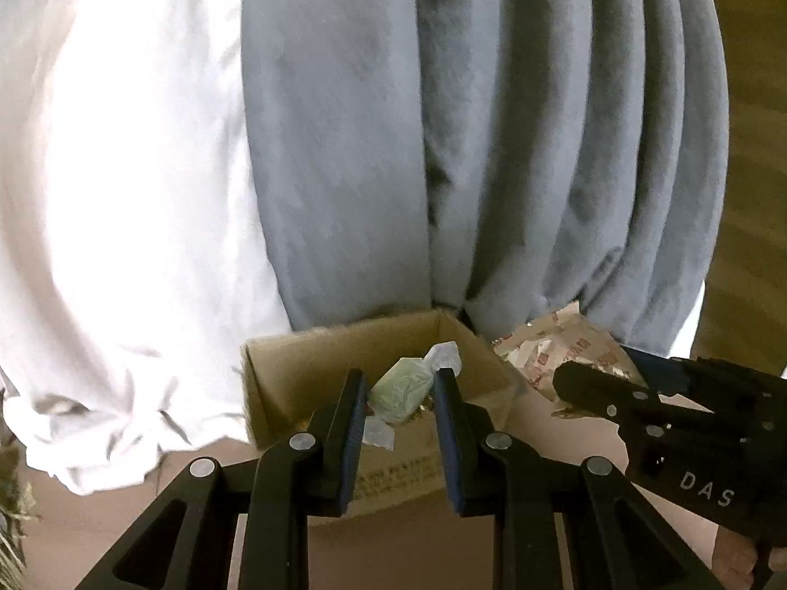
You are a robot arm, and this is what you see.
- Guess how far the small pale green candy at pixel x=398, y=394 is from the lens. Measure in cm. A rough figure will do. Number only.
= 12
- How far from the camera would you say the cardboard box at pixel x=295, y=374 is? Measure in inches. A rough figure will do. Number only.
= 14
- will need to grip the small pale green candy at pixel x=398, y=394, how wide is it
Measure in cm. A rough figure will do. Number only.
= 2
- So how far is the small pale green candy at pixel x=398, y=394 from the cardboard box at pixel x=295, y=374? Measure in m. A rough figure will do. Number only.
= 0.26
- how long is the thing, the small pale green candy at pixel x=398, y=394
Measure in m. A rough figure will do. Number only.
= 0.03
